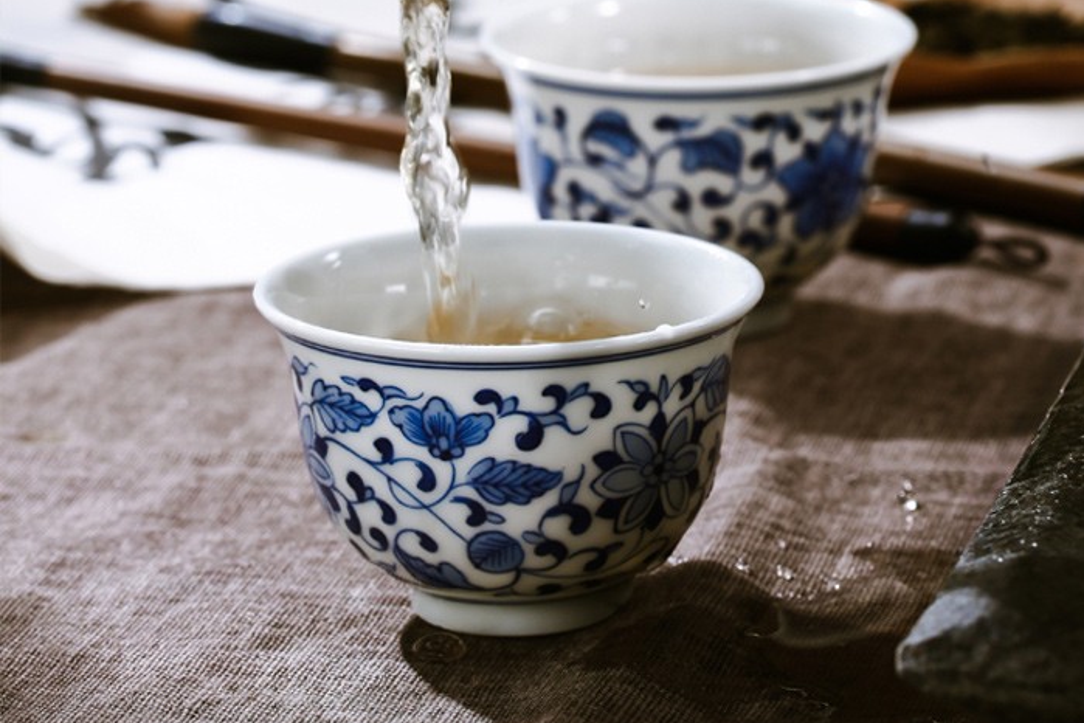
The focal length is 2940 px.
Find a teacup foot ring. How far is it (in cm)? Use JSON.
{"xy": [520, 612], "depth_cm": 38.8}
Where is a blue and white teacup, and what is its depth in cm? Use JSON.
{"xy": [515, 413], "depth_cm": 37.5}
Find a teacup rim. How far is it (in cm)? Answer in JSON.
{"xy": [512, 354], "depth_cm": 37.1}
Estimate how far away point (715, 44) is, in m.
0.541
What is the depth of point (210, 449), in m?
0.454
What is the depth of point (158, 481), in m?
0.441
